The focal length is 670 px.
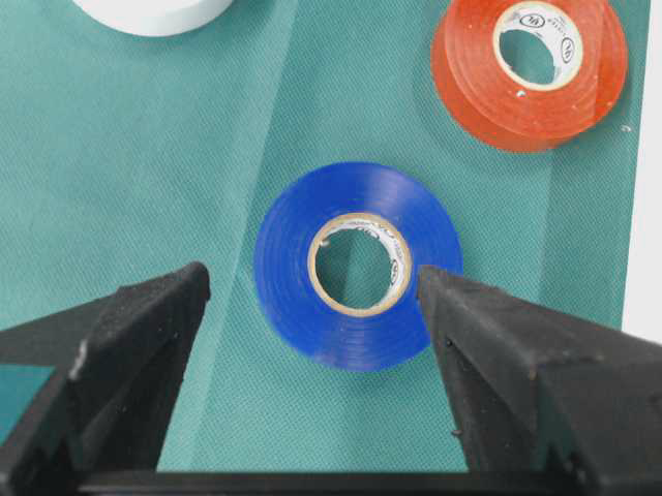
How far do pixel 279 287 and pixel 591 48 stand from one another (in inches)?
6.06

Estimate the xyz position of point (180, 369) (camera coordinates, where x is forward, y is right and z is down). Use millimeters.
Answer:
(138, -30, 23)

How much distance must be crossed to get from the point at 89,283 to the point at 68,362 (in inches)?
6.22

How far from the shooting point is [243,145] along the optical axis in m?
0.256

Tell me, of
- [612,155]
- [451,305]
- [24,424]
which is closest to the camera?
[24,424]

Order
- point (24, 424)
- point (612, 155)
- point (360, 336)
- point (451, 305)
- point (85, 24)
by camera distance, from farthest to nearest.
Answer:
1. point (612, 155)
2. point (85, 24)
3. point (360, 336)
4. point (451, 305)
5. point (24, 424)

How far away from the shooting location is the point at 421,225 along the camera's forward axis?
242mm

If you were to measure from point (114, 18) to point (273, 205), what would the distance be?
0.091m

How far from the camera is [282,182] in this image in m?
0.256

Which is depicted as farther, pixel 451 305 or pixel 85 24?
pixel 85 24

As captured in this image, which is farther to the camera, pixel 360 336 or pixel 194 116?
pixel 194 116

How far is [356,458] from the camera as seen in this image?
243mm

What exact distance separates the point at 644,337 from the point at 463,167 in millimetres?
92

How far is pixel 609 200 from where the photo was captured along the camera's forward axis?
0.894ft

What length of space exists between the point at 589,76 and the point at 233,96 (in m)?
0.138

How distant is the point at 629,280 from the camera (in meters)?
0.226

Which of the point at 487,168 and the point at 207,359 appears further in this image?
the point at 487,168

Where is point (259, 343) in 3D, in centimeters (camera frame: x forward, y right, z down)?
(24.5, -2.5, 3.1)

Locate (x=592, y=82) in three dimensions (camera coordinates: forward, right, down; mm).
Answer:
(260, 102, -68)

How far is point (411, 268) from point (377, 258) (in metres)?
0.020

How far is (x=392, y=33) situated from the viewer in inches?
10.67

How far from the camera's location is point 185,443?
0.236 m

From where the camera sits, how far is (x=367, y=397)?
24.7 cm
